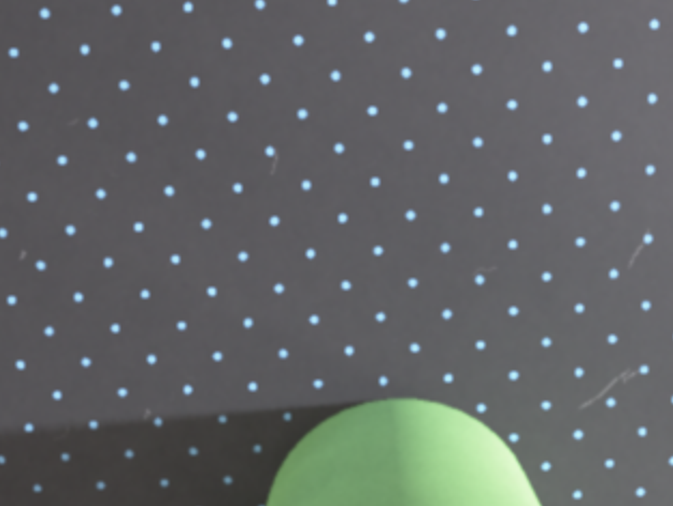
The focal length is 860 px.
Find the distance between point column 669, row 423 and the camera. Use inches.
Its depth is about 8.7 inches.

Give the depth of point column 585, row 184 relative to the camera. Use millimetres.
It's roughly 214 millimetres from the lens.

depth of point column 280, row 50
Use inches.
It's about 8.4 inches away.

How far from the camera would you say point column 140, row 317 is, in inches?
8.7 inches from the camera.

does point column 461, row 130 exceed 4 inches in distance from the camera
yes

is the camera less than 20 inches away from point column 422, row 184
yes

